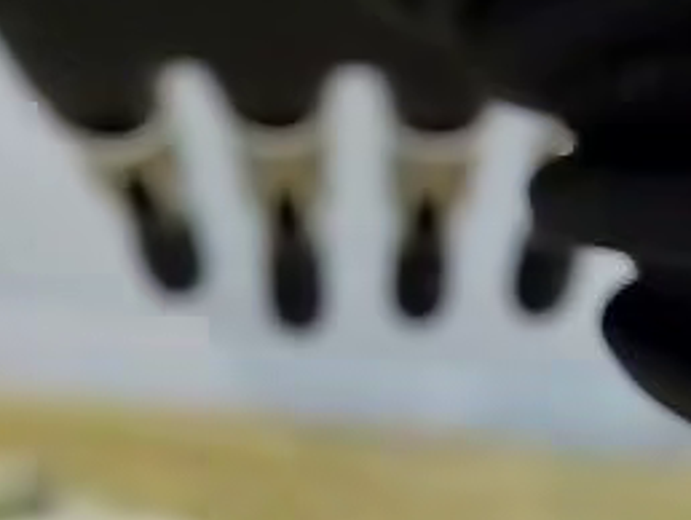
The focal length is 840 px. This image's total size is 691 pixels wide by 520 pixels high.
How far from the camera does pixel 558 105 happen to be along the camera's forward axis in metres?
0.08

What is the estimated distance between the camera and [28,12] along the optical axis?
10.7 cm

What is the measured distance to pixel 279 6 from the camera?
0.336 ft

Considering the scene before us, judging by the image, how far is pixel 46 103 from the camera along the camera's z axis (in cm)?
12.5

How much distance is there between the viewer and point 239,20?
0.10 meters

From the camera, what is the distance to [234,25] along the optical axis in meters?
0.11
